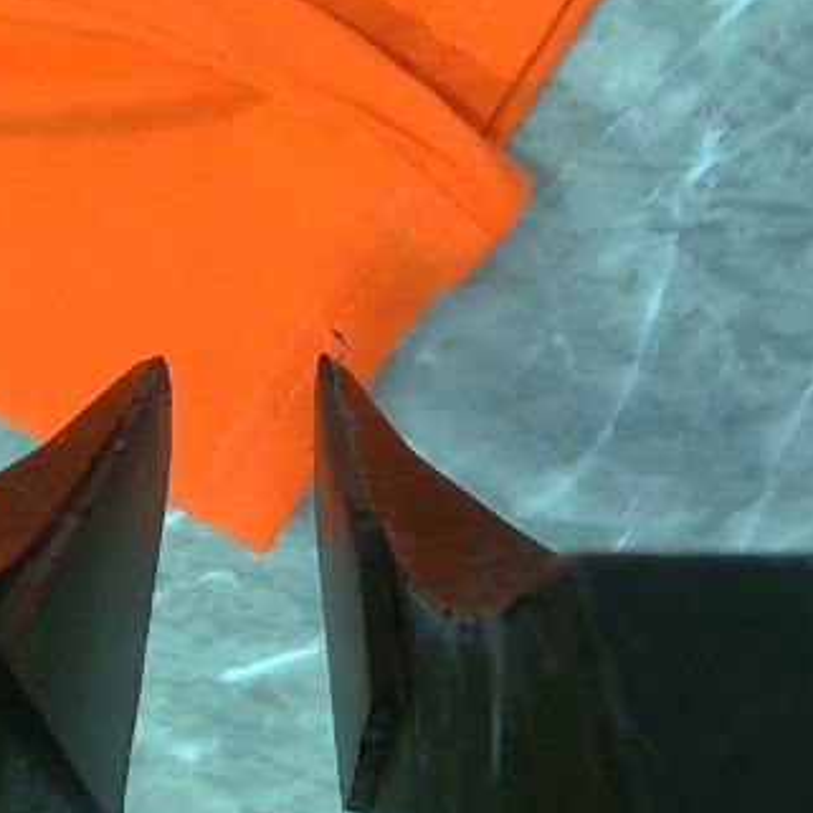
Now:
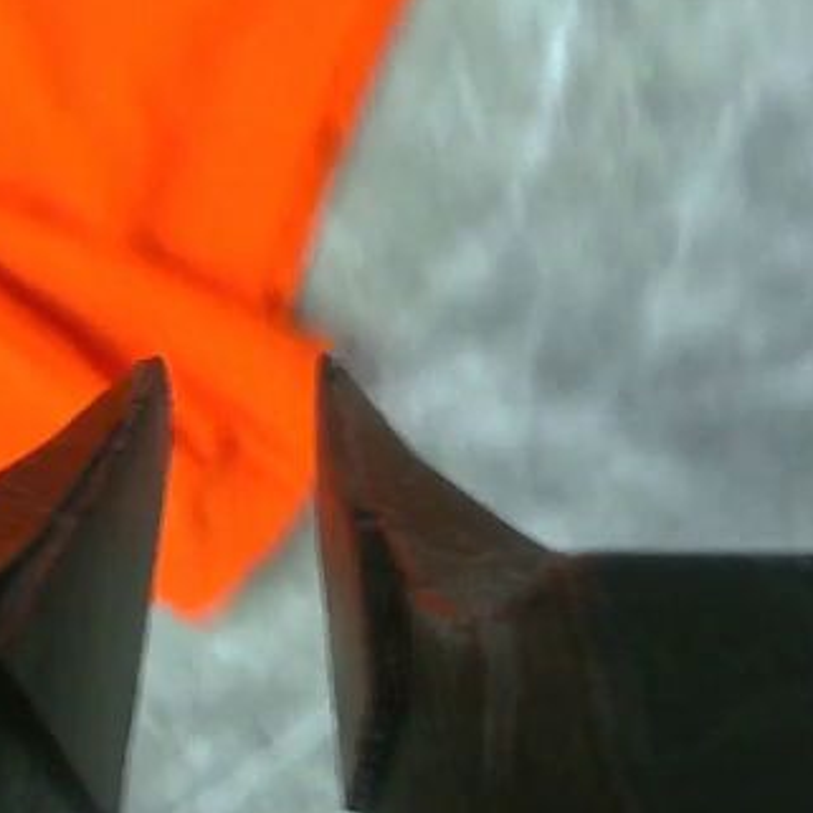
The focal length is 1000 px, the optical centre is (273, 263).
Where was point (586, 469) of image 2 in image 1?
hidden
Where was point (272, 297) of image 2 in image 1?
hidden
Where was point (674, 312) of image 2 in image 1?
[758, 541]
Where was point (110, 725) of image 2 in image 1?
on the gripper
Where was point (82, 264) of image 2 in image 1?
hidden
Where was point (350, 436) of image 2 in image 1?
on the gripper
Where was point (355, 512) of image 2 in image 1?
on the gripper
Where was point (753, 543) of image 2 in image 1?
out of view
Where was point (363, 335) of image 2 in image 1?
hidden
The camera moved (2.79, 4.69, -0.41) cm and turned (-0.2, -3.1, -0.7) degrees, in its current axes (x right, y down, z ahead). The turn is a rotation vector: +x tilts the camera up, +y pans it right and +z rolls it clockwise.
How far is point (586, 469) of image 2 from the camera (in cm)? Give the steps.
Match in image 1: hidden, so can't triangulate
Estimated depth ≈ 21.4 cm
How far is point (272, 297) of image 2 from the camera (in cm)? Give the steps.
Match in image 1: hidden, so can't triangulate
Estimated depth ≈ 21.2 cm
